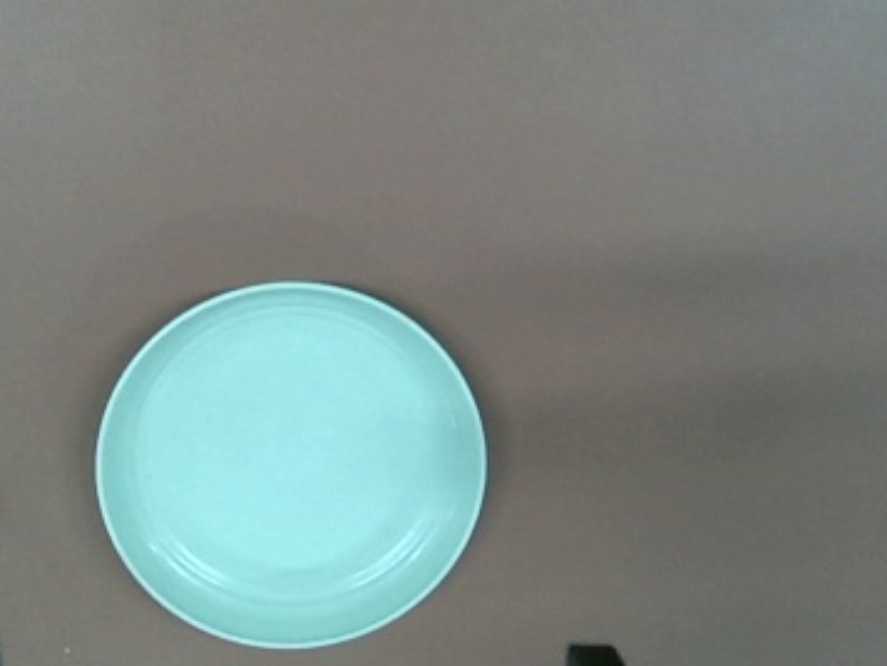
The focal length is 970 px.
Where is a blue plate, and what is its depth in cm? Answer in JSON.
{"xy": [291, 458], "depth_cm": 51.0}
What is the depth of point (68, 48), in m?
0.461
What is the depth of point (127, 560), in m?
0.490
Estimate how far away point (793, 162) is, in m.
0.493
